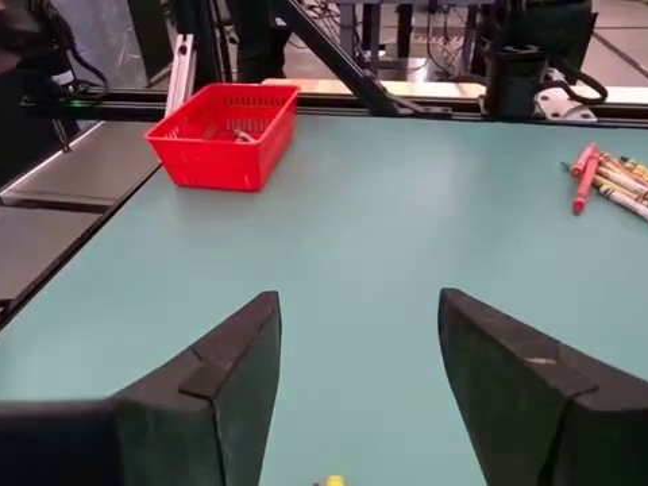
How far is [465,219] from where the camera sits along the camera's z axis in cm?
37.6

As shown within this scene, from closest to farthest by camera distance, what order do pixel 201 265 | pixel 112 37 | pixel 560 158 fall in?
pixel 201 265, pixel 560 158, pixel 112 37

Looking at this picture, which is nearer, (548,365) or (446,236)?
(548,365)

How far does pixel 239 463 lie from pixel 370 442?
167 mm

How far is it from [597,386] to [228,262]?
30.0cm

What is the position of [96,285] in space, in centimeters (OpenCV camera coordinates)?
(-16.9, 3.2, 32.4)

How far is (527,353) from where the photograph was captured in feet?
0.236

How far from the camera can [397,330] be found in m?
0.279

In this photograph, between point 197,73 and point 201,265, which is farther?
point 197,73

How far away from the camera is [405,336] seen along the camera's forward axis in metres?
0.275

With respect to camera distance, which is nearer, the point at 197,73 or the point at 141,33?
the point at 197,73

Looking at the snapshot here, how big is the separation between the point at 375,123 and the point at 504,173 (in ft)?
0.594

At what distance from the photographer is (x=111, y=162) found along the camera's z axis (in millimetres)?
2244

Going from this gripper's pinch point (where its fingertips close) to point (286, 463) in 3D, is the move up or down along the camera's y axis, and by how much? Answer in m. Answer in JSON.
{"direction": "down", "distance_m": 0.089}

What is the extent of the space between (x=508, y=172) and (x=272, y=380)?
409mm

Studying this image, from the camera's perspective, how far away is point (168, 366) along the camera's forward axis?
68 mm

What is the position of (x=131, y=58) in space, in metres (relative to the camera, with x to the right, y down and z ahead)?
(-1.289, -1.234, 2.915)

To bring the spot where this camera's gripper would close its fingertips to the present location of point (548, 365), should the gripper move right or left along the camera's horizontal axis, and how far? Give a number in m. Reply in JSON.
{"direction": "right", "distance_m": 0.025}

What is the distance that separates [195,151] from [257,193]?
0.225 ft

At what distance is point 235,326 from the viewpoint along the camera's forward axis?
84 millimetres

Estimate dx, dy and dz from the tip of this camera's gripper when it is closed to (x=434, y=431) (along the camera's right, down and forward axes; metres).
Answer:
(0.047, 0.077, 0.115)

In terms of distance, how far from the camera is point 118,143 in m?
2.439

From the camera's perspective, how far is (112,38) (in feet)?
8.927

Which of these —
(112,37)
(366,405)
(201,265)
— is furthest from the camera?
(112,37)

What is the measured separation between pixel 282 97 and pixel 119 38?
284.6cm

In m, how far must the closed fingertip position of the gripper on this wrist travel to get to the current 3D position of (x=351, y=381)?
0.153

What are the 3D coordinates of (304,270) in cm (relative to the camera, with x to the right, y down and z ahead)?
(-1.5, 2.1, 32.9)
